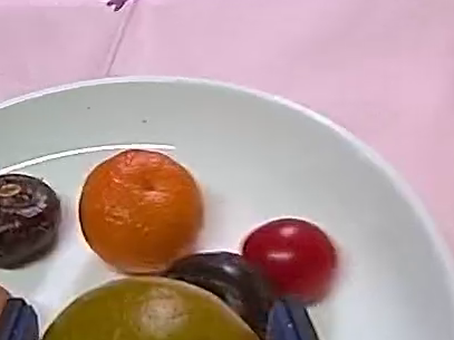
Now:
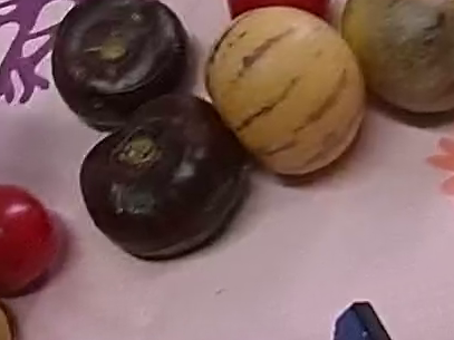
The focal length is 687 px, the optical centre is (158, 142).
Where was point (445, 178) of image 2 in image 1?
out of view
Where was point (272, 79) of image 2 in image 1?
out of view
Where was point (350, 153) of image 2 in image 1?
out of view
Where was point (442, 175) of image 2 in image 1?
out of view
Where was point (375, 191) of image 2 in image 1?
out of view
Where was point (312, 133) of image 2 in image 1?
out of view
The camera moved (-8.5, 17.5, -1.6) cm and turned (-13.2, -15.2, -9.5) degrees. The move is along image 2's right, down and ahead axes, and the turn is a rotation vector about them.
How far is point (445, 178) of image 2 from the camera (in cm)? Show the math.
Match in image 1: out of view, so can't triangulate
Depth by eye ≈ 15.9 cm
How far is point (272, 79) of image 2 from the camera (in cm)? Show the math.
Match in image 1: out of view, so can't triangulate
Depth by eye ≈ 14.9 cm
